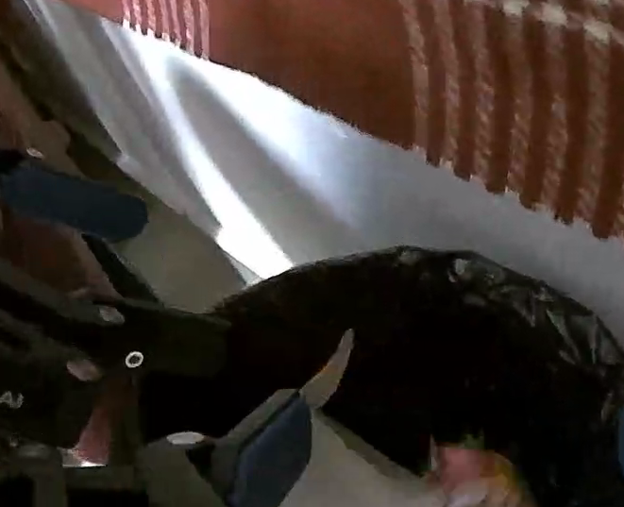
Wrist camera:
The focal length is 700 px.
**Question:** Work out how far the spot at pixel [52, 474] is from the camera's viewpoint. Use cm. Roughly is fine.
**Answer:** Depth: 8 centimetres.

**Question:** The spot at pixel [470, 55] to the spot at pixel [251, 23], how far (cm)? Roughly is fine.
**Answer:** Approximately 11 centimetres.

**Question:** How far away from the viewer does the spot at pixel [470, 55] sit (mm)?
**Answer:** That's 195 millimetres.

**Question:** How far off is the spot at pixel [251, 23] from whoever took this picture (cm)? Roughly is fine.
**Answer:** The spot at pixel [251, 23] sits about 27 centimetres away.

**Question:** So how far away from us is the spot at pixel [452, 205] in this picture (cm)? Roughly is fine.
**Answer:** Estimated at 37 centimetres.

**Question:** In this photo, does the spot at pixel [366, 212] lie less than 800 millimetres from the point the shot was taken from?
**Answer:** Yep

